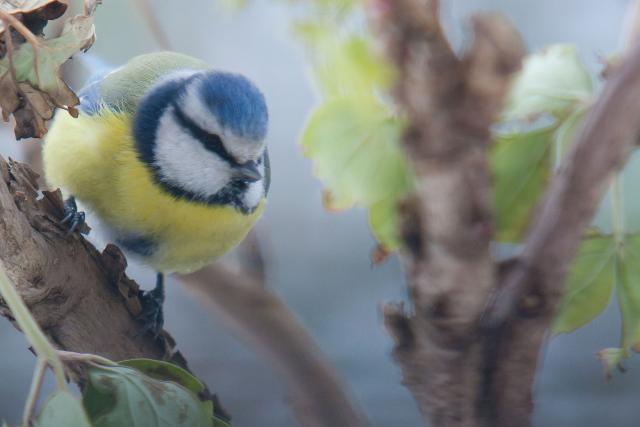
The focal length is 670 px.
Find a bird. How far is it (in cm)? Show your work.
Position in the image: (163, 163)
Opposite edges: (155, 53), (157, 336)
Size in pixels = sqrt((157 - 155)^2 + (336 - 53)^2) = 283 px
Real size: about 7.0 cm
Distance = focal length * real size / size in pixels = 670 * 7.0 / 283 = 16.6 cm
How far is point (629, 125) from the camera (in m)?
0.121
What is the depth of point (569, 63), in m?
0.143
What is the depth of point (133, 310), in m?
0.151
